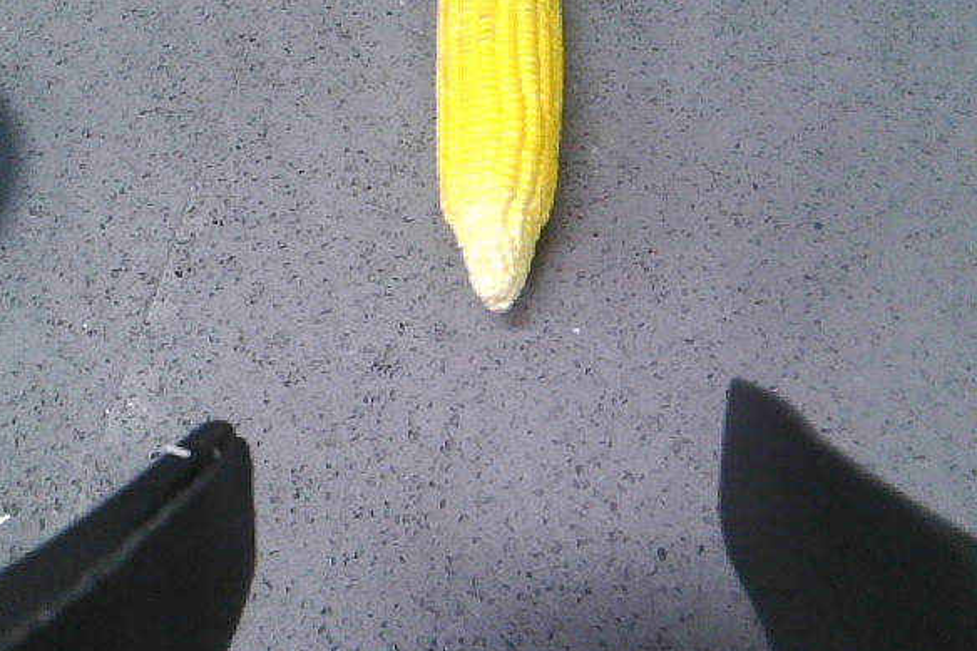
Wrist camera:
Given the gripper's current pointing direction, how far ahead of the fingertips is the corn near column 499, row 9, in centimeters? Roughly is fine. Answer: approx. 22 cm
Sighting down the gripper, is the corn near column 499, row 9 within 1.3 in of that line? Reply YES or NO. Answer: NO
